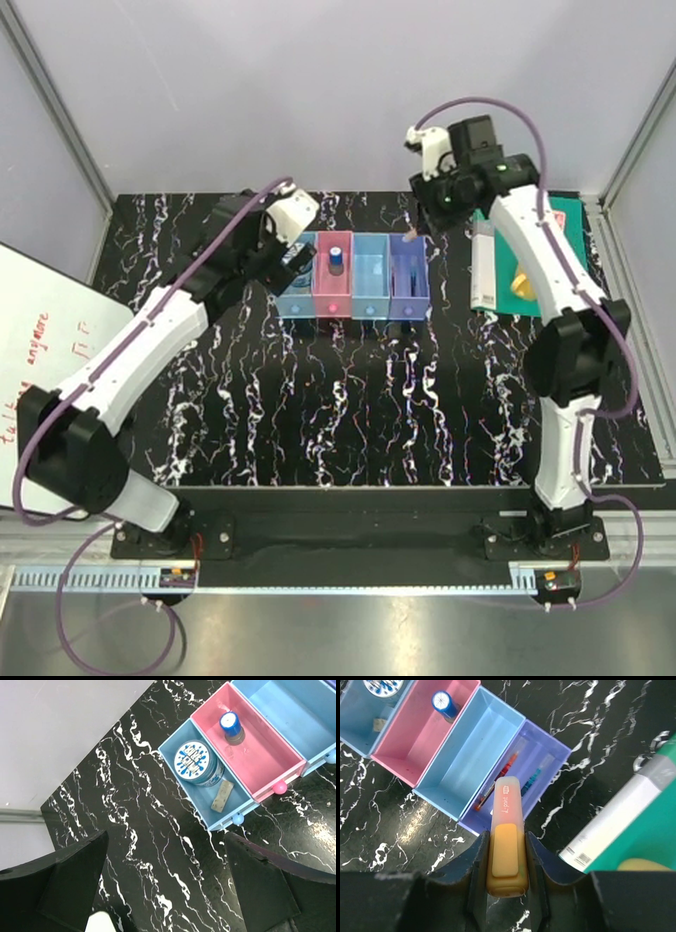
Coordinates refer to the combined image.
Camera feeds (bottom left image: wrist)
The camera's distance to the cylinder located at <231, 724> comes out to 0.300 metres.
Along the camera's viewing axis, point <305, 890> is 0.063 metres out.
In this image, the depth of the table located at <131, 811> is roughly 0.454 metres.
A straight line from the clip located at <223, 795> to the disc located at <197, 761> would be 0.079 metres long.
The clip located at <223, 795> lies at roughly 0.347 metres from the camera.
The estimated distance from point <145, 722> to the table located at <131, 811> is 0.202 metres.
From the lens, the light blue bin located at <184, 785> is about 0.328 metres away.
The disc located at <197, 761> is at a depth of 0.312 metres.
